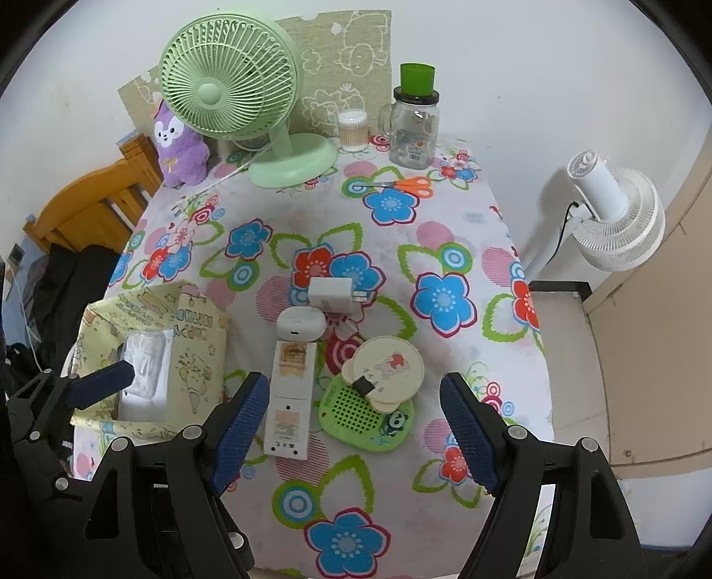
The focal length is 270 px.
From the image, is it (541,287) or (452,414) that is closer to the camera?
(452,414)

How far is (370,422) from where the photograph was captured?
0.818ft

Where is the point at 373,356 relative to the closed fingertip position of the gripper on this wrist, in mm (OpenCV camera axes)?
(19, 15, 145)

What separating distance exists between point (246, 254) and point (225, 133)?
7.44 inches

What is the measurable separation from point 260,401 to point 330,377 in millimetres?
181

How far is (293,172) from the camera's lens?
428mm

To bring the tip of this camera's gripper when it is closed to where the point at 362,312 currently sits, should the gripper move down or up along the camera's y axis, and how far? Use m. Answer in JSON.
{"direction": "up", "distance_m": 0.028}

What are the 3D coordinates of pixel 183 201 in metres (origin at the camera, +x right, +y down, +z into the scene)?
(-0.345, -0.208, 0.449)

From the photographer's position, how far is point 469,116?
1.453 ft

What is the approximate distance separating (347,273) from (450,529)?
1.047 feet

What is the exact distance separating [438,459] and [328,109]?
23.91 inches

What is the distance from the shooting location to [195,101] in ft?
0.79

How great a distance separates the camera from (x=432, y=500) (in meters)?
0.21

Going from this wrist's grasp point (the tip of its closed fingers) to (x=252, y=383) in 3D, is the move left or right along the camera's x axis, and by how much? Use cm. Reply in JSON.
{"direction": "left", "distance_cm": 4.2}

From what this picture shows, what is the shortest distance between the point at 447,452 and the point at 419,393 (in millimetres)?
70

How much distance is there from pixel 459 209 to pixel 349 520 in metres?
0.43

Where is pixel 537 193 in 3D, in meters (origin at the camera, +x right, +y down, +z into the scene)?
(0.517, -0.314, 0.598)

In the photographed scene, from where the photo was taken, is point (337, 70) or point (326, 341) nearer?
point (326, 341)

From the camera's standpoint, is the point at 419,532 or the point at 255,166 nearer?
the point at 419,532

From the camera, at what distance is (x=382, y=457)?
238 mm

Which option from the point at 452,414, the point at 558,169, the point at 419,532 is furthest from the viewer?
the point at 558,169

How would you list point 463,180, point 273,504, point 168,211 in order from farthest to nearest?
1. point 168,211
2. point 463,180
3. point 273,504

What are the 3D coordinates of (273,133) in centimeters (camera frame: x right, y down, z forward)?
(-14.0, -29.8, 39.4)

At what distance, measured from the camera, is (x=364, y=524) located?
20.5cm

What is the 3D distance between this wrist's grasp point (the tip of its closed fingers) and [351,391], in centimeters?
14.6

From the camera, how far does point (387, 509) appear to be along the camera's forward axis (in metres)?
0.21

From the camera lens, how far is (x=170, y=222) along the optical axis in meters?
0.43
